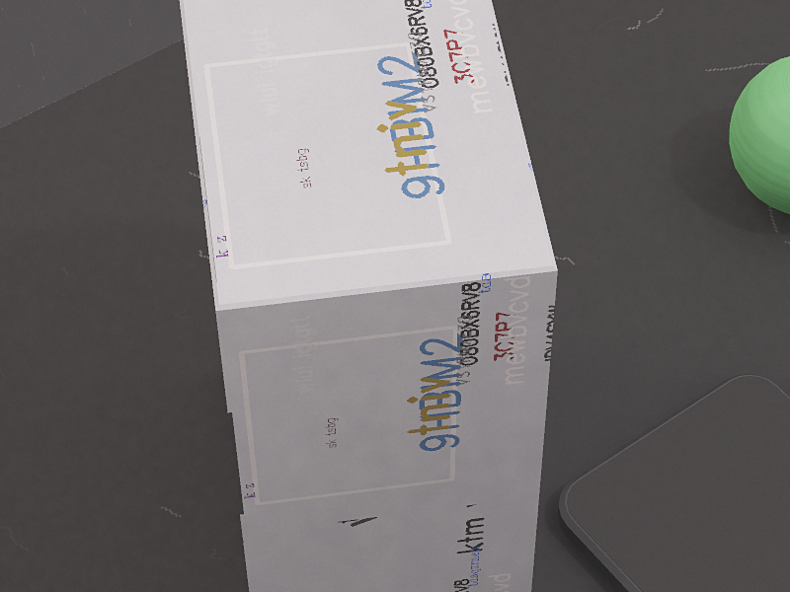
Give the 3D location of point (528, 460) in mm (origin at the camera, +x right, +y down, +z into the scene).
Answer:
(29, 36, 475)

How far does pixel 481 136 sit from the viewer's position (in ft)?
1.46

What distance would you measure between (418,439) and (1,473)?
0.503ft

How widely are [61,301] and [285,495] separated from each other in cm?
15.5

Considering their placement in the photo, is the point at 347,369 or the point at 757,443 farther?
the point at 757,443

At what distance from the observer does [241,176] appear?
439 mm

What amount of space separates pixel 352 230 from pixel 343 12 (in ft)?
0.20

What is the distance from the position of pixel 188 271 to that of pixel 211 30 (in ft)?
0.51

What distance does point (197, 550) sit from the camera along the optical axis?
21.83 inches

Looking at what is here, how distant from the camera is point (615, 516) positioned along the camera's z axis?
21.66 inches

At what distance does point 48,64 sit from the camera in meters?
1.56

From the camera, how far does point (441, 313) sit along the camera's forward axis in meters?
0.43

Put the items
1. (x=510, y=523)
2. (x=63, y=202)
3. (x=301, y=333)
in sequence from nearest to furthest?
(x=301, y=333)
(x=510, y=523)
(x=63, y=202)

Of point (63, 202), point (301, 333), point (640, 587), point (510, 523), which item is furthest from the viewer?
point (63, 202)

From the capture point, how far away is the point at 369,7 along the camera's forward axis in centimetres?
46.8

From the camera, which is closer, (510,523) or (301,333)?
(301,333)

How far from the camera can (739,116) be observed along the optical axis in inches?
23.75

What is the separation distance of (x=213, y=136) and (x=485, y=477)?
9.8 centimetres

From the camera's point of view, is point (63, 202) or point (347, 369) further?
point (63, 202)

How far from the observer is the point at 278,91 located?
45.3 centimetres

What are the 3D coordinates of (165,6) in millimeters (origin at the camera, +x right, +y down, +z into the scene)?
(-169, -214, 1594)

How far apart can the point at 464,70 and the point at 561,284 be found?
0.16m

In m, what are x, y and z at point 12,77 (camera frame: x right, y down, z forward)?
(-0.274, -0.157, 1.550)
